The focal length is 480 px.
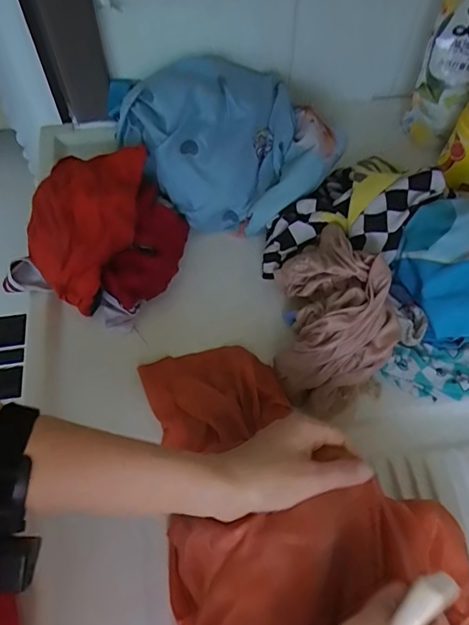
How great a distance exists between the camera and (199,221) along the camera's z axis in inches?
21.68

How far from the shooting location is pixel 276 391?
44.8 centimetres

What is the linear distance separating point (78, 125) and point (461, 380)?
1.977ft

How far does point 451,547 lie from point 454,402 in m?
0.135

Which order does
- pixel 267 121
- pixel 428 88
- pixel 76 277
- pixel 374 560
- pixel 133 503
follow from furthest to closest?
pixel 428 88 → pixel 267 121 → pixel 76 277 → pixel 374 560 → pixel 133 503

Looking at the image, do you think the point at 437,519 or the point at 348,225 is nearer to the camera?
the point at 437,519

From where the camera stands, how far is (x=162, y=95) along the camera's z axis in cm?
51.2

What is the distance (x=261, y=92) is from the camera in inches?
21.70

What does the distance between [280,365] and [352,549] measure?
0.167 metres

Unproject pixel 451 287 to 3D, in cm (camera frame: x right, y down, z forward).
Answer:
(19.4, -2.2, 42.9)

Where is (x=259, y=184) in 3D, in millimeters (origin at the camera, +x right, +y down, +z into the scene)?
(28, -144, 544)

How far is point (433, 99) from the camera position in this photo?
0.608 metres

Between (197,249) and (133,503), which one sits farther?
(197,249)

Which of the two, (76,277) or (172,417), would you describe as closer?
(172,417)

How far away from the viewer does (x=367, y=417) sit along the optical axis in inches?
17.85

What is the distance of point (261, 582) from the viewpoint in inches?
11.90

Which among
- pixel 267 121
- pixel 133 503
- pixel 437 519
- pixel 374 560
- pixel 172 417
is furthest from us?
pixel 267 121

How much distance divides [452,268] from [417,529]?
0.220m

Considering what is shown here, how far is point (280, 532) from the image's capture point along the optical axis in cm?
31.2

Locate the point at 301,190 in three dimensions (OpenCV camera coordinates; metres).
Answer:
(0.073, -0.134, 0.528)

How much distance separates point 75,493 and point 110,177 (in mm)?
326

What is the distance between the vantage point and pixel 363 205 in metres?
0.484

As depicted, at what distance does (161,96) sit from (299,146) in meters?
0.159
